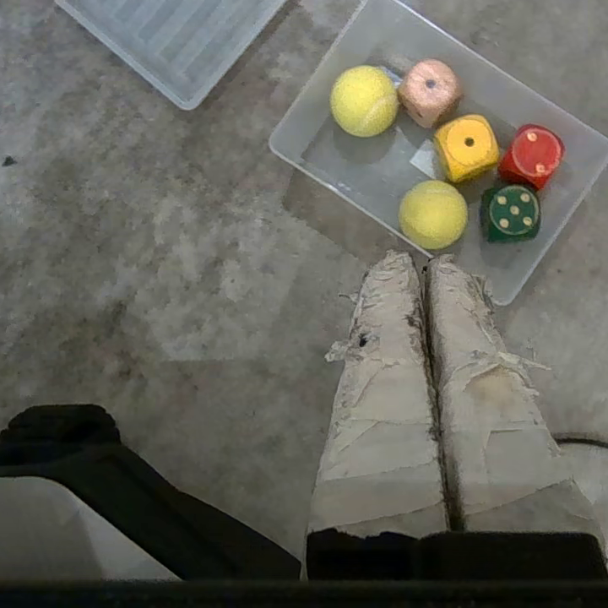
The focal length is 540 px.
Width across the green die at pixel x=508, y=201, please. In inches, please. About 2.1 in
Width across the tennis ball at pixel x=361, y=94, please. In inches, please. About 2.4 in
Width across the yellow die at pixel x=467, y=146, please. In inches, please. About 2.1 in
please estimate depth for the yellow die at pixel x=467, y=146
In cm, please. About 49.9 cm
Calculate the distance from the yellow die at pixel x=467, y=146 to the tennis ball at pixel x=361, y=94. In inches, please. About 4.3 in
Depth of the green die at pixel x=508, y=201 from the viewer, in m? About 0.497 m
